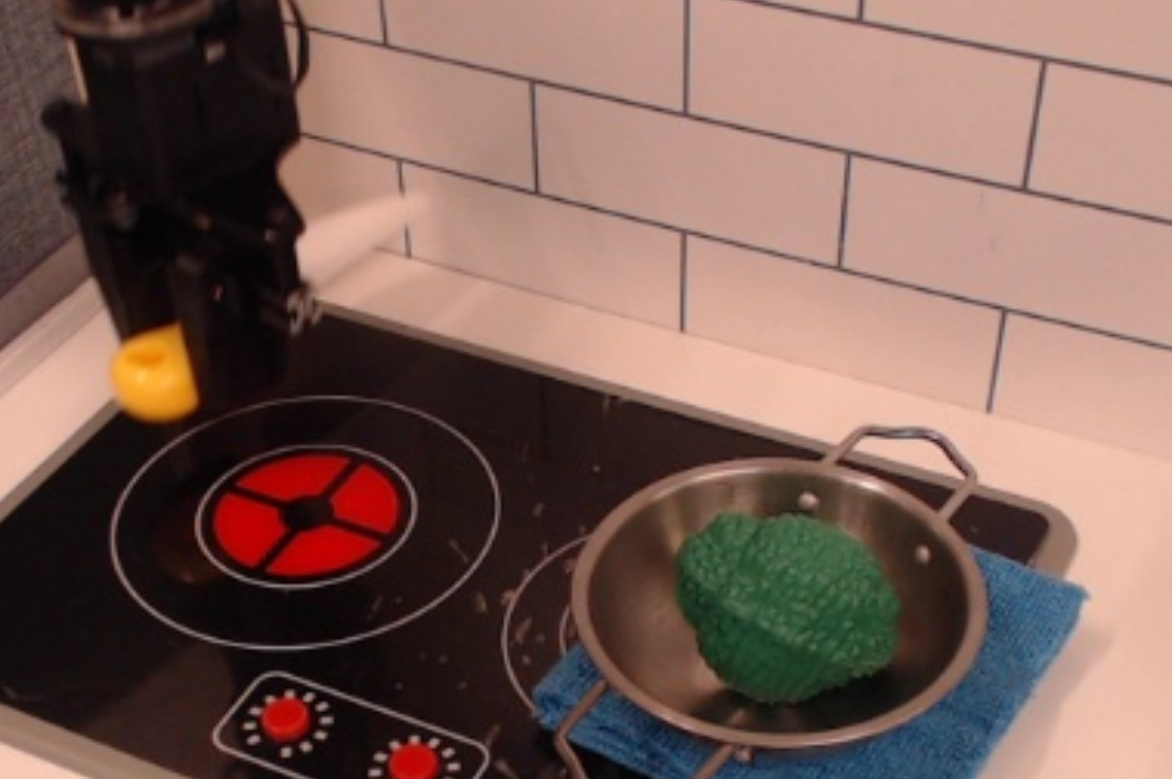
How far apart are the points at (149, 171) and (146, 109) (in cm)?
1.8
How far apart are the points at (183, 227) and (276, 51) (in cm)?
5.3
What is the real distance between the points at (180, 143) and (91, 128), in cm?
4.8
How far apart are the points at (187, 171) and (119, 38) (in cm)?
4.0
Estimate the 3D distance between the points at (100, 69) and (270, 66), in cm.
4.3
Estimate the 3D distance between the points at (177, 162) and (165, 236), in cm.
3.0
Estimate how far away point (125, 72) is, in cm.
46.4
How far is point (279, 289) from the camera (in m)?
0.48
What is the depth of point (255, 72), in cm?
48.5
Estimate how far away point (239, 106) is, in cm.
48.6
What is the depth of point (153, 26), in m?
0.45
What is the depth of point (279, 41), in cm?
48.6
